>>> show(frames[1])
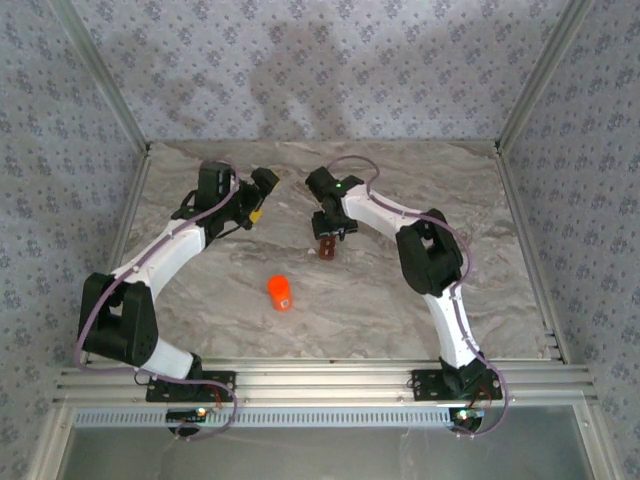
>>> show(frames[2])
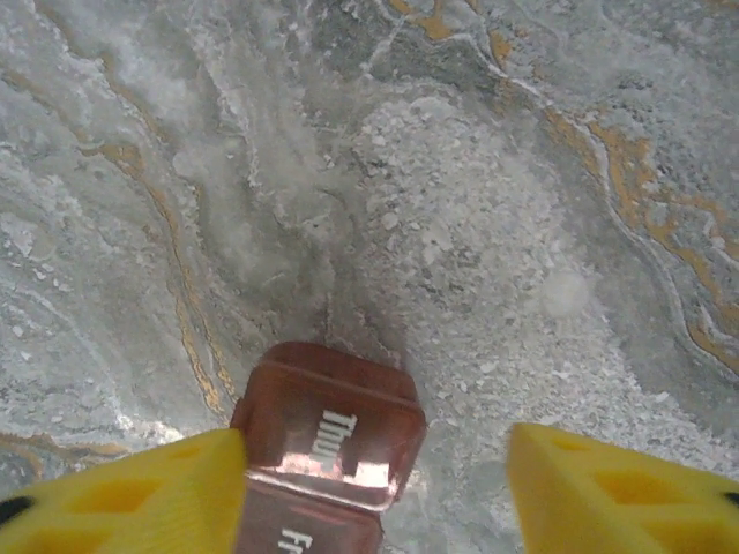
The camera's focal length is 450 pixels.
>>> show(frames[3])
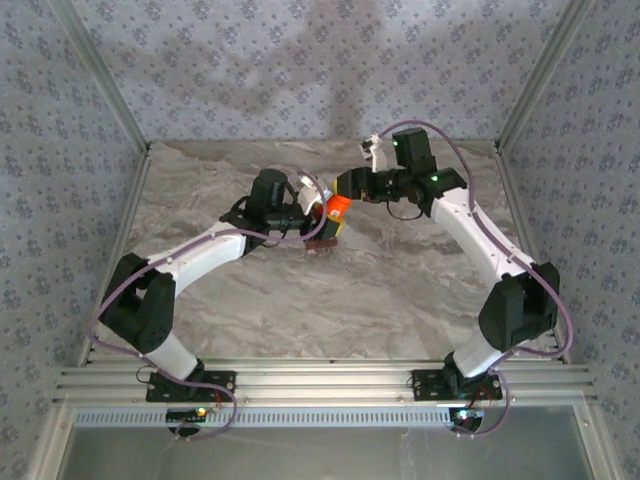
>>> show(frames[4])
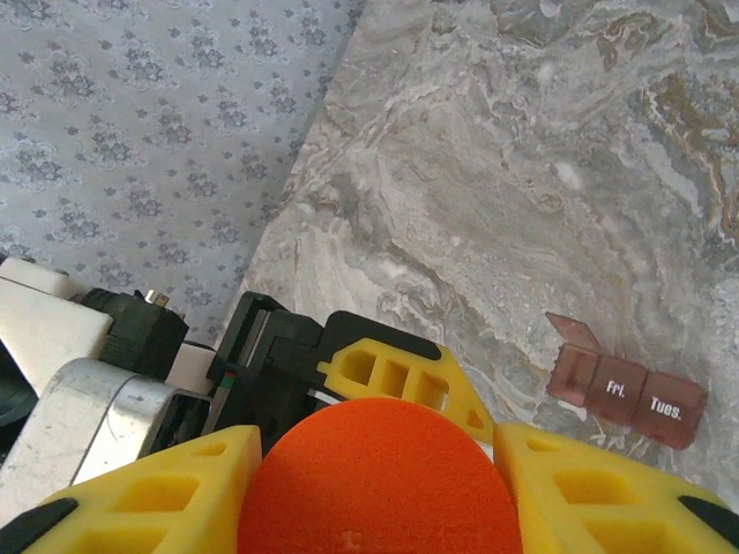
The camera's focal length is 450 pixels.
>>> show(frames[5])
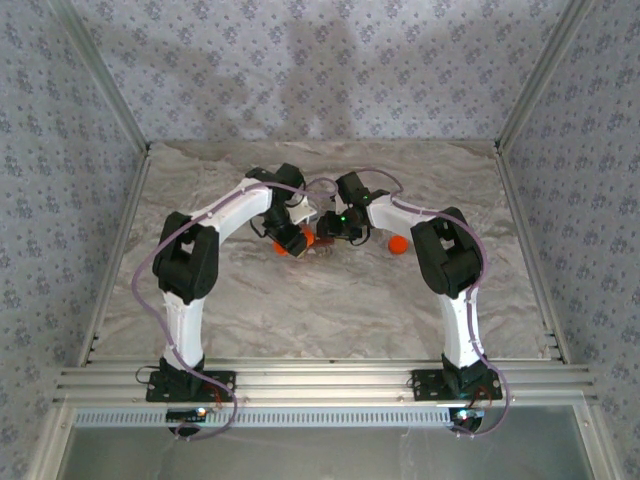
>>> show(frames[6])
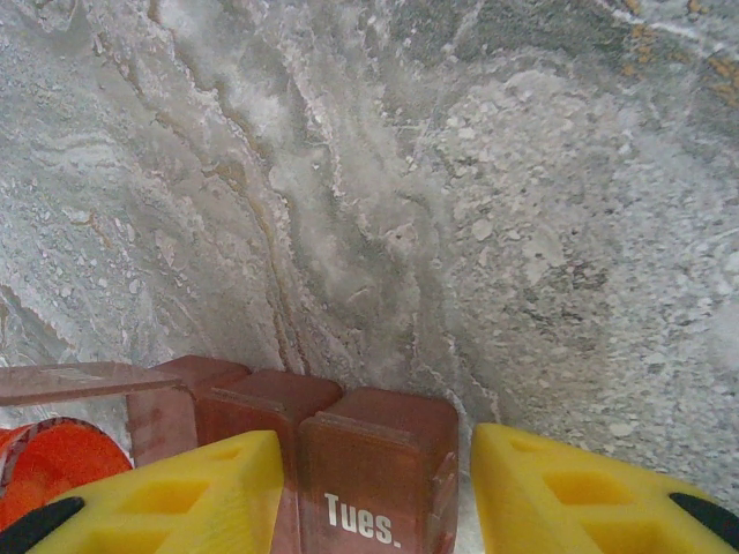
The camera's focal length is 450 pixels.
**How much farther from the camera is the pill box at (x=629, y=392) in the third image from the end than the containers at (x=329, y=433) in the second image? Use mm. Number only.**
181

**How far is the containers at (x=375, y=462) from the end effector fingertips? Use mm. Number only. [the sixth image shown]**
10

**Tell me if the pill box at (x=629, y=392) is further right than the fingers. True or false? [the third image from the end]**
true

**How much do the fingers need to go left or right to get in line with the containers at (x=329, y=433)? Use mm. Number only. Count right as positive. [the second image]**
-10

